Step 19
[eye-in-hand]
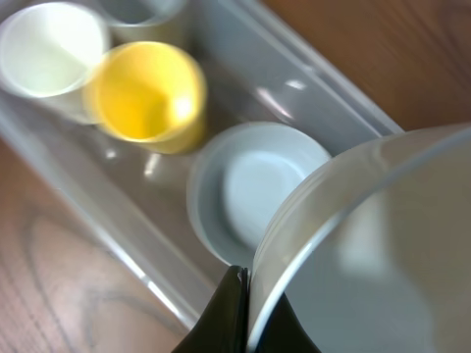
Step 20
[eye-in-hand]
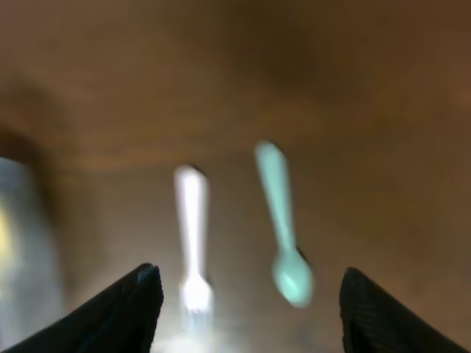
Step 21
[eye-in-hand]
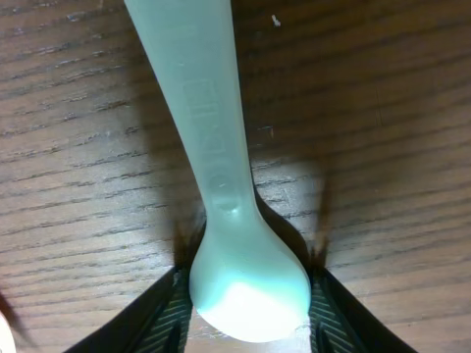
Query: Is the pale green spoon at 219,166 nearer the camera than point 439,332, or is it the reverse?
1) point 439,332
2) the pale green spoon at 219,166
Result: 2)
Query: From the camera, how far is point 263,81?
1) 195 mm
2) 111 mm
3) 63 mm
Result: 3)
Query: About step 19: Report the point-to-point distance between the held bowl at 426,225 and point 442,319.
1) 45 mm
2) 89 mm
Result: 1)
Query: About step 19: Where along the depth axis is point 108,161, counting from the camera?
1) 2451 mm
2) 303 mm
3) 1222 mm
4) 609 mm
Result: 2)
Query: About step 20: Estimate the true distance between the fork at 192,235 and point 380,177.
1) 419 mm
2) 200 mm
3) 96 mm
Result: 2)
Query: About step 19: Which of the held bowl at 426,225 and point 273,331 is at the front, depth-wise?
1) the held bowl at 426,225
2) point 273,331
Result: 2)
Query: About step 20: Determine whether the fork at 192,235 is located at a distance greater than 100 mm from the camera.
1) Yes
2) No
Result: 1)
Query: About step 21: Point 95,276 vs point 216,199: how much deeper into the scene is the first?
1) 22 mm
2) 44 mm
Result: 1)
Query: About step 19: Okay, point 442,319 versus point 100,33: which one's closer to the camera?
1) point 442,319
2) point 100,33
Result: 1)
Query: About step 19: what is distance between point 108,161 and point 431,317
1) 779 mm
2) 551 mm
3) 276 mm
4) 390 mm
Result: 3)
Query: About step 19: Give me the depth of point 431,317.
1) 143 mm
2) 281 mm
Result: 1)
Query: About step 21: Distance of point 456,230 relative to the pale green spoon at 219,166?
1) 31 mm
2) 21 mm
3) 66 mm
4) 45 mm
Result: 3)
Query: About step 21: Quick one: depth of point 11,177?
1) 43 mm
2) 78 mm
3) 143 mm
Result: 2)
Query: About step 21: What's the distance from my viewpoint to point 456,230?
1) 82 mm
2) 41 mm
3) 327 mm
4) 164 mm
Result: 1)
